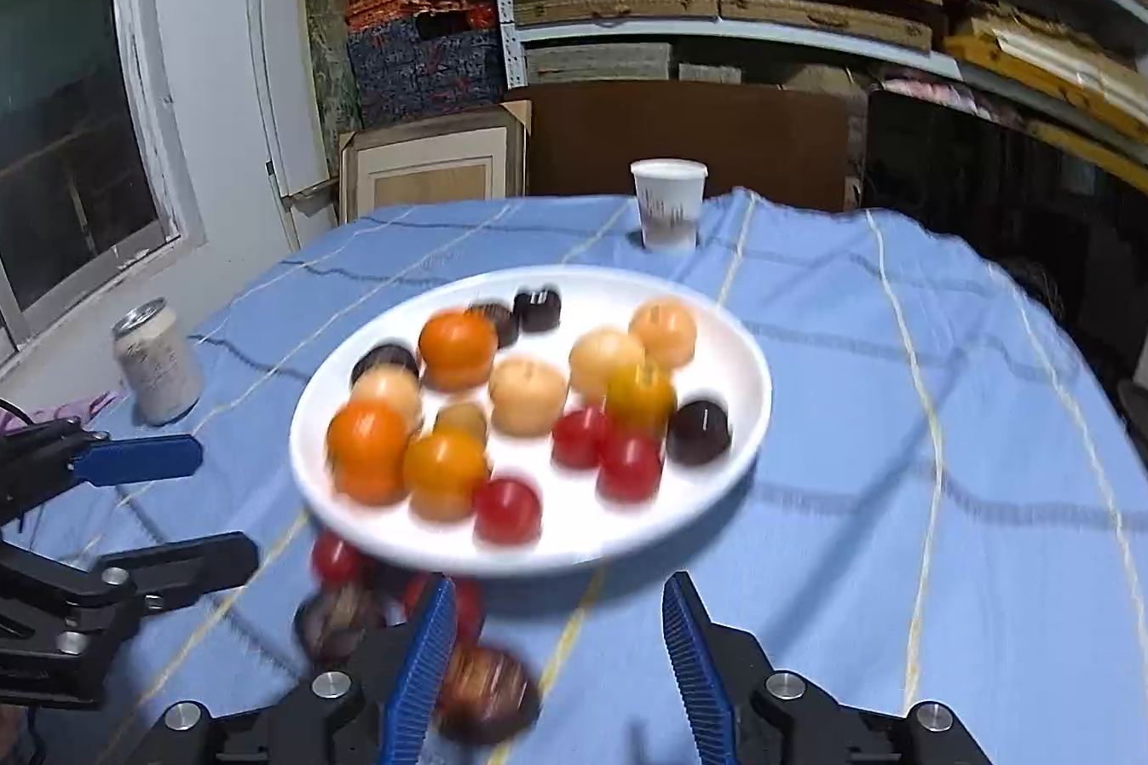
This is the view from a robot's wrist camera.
The breadth of the red cherry tomato at (631, 458) is about 0.027 m.
The distance between the lens and the small red tomato at (508, 509) is 0.207 m.
In camera coordinates, the red cherry tomato at (631, 458) has a depth of 0.222 m.
